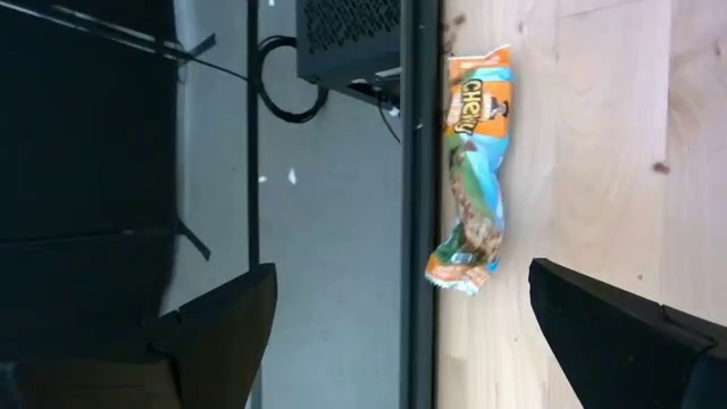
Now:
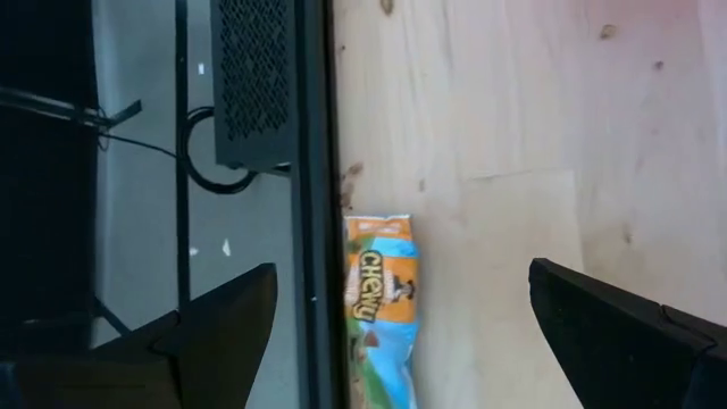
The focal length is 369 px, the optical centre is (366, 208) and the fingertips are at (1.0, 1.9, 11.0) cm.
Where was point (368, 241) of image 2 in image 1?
[470, 73]
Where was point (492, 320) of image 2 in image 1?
[574, 138]
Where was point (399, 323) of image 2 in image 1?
[493, 137]
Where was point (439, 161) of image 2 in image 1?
[538, 3]
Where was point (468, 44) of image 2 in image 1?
out of view
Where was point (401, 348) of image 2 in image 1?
[493, 158]
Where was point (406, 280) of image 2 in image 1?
[502, 100]
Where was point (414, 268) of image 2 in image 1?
[509, 91]
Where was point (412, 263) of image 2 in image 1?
[509, 86]
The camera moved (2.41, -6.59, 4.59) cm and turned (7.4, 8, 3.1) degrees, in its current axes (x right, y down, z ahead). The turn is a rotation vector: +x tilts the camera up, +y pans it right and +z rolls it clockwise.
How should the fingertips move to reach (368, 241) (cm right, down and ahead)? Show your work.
In image 1: (470, 73)
Lens distortion: small
Without the rotation = (470, 73) rotated by (-7.4, -8, -3.1) degrees = (408, 124)
Parallax in y = 124 - 241 = -117 px
Pixels from centre = 124 - 208 = -84 px
Depth = (focal length * move down - pixels from centre * move ahead) / parallax = (369 * (-6.59) - (-84) * 4.59) / (-117) = (-2431.71 - (-385.56)) / (-117) = -2046.15 / (-117) = 17.5 cm
Right of the camera = (x - centre x) * depth / focal length = (368 - 366) * 17.5 / 369 = 0.1 cm
Down from the camera = (y - centre y) * depth / focal length = (241 - 208) * 17.5 / 369 = 1.6 cm
Offset = (right, down, depth) - fingertips = (0.1, 1.6, 17.5) - (1.0, 1.9, 11.0) = (-0.9, -0.3, 6.5) cm
Would the fingertips close on that exact spot? no
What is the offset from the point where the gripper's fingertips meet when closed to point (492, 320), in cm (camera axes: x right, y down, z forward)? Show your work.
In image 1: (574, 138)
Lens distortion: small
Without the rotation = (574, 138) rotated by (-7.4, -8, -3.1) degrees = (505, 180)
Parallax in y = 180 - 320 = -140 px
Pixels from centre = 180 - 208 = -28 px
Depth = (focal length * move down - pixels from centre * move ahead) / parallax = (369 * (-6.59) - (-28) * 4.59) / (-140) = (-2431.71 - (-128.52)) / (-140) = -2303.19 / (-140) = 16.5 cm
Right of the camera = (x - centre x) * depth / focal length = (492 - 366) * 16.5 / 369 = 5.6 cm
Down from the camera = (y - centre y) * depth / focal length = (320 - 208) * 16.5 / 369 = 5.0 cm
Offset = (right, down, depth) - fingertips = (5.6, 5.0, 16.5) - (1.0, 1.9, 11.0) = (4.6, 3.1, 5.5) cm
Would the fingertips close on that exact spot? no
